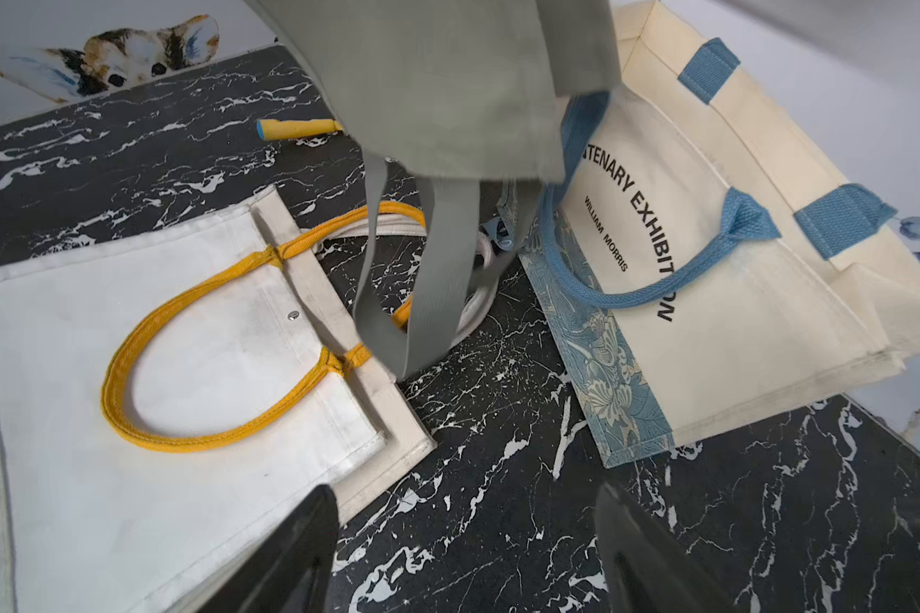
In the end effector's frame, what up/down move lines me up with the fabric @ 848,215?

0.027 m up

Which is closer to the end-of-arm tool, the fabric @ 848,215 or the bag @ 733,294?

bag

